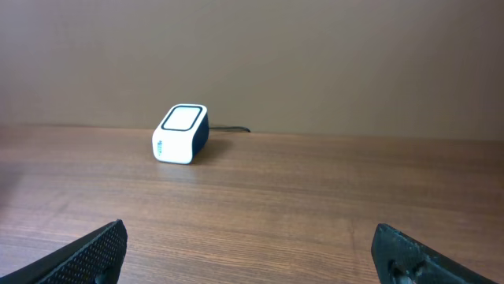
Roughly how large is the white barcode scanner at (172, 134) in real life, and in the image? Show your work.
Actual span ≈ 11.2 cm
Opposite edges: (153, 134), (208, 134)
Span in pixels = 208 - 153 = 55 px
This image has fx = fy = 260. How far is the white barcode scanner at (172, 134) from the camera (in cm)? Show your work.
Distance = focal length * actual span / span in pixels = 260 * 11.2 / 55 = 52.9 cm
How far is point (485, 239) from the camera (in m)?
0.31
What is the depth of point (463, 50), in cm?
48.6
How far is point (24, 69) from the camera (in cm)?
68.2
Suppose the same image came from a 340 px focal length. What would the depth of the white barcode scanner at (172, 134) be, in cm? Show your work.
Distance = focal length * actual span / span in pixels = 340 * 11.2 / 55 = 69.2 cm
